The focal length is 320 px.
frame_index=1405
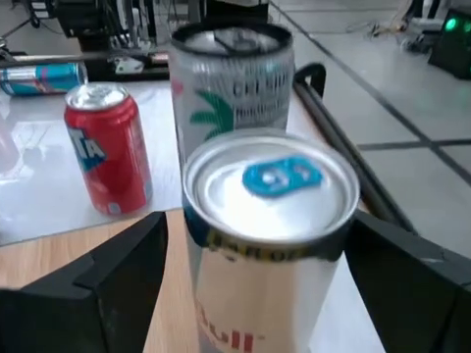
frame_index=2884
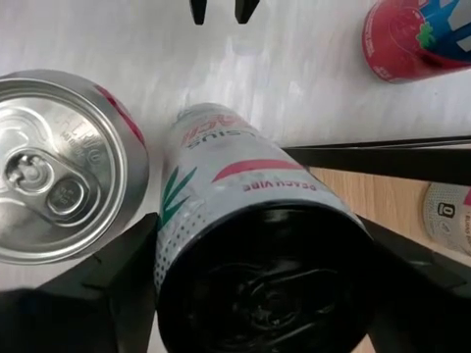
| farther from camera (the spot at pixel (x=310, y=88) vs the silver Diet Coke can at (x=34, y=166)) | spot at pixel (x=310, y=88) |
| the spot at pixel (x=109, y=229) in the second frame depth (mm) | 102 |
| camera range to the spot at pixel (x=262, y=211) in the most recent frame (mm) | 70 |
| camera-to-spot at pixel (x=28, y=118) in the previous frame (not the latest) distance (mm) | 492 |
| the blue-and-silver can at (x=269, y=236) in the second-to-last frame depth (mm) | 80 |
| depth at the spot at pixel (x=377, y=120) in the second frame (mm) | 258 |
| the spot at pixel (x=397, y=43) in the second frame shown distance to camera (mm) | 208 |
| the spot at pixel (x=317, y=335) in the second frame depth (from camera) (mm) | 81 |
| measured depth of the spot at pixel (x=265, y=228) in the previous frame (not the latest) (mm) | 82 |
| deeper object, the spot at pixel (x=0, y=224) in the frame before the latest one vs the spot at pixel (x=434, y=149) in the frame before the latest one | spot at pixel (x=434, y=149) in the frame before the latest one |
